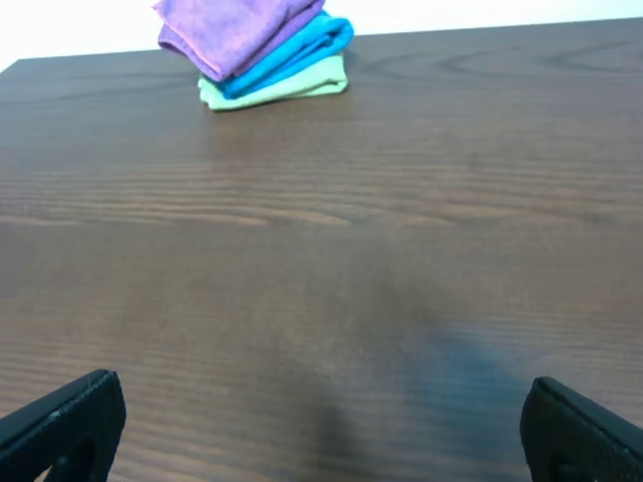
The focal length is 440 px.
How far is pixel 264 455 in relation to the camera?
0.703ft

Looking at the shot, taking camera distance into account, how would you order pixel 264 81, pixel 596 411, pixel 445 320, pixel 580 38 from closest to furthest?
pixel 596 411
pixel 445 320
pixel 264 81
pixel 580 38

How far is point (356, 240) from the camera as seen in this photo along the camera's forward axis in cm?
30.9

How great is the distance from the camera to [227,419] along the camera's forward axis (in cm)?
22.9

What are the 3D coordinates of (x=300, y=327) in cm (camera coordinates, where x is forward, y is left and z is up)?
(26.4, 1.3, -5.2)

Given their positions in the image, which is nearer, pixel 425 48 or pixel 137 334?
pixel 137 334

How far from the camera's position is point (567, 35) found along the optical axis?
19.51 inches

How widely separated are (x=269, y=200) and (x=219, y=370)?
14.6cm

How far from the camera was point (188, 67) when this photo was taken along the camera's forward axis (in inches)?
21.41

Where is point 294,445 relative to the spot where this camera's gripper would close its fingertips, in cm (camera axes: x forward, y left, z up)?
(12.1, 1.2, -6.8)

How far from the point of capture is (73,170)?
41.1 cm

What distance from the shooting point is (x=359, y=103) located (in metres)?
0.439

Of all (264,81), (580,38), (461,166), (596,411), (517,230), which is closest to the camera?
(596,411)

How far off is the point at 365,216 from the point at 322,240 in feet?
0.126

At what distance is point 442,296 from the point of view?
0.268 meters

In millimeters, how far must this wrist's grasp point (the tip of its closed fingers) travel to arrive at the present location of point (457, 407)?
152

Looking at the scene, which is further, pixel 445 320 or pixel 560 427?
pixel 445 320

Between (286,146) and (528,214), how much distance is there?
212 mm

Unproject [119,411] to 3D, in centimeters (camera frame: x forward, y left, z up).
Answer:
(9.6, 4.5, -3.8)

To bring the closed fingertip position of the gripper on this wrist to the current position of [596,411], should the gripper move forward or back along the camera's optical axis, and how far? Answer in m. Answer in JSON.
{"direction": "back", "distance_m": 0.020}

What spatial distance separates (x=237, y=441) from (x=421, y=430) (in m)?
0.093

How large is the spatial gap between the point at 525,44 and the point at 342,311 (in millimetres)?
410

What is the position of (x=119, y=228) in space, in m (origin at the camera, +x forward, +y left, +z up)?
(0.344, 0.160, 0.010)

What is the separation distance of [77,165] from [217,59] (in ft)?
0.555

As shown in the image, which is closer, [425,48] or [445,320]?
[445,320]

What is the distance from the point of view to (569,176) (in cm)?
33.0

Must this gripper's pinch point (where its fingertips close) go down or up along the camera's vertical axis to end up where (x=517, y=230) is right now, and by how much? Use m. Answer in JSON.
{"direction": "up", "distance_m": 0.041}
